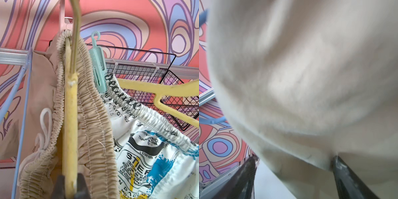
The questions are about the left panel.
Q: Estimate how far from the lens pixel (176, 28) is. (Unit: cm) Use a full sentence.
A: From the lens, pixel (176, 28) is about 51.2 centimetres away.
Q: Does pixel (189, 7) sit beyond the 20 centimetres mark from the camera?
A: Yes
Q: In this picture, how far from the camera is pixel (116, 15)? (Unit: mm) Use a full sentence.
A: Pixel (116, 15) sits 430 millimetres from the camera.
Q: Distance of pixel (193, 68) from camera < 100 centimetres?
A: Yes
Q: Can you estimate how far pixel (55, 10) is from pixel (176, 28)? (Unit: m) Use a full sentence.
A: Pixel (55, 10) lies at a distance from pixel (176, 28) of about 0.354 metres.
